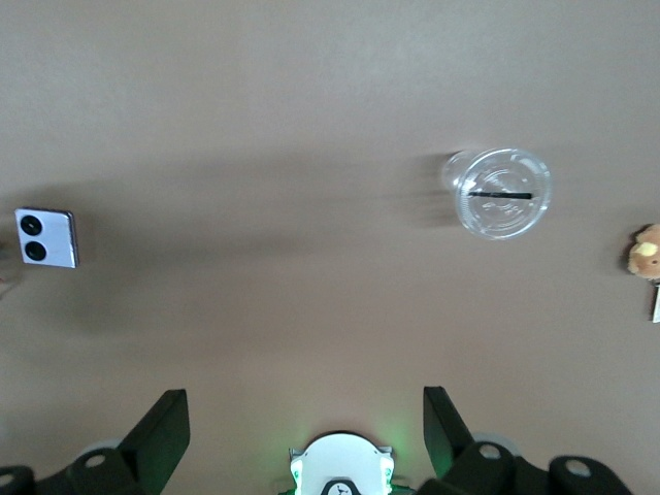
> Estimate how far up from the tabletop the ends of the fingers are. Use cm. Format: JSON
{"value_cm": 41.8}
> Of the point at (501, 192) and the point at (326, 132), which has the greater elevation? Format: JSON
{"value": "point at (501, 192)"}
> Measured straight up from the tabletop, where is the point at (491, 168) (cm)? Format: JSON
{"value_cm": 13.6}
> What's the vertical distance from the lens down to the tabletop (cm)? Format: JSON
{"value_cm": 54.9}
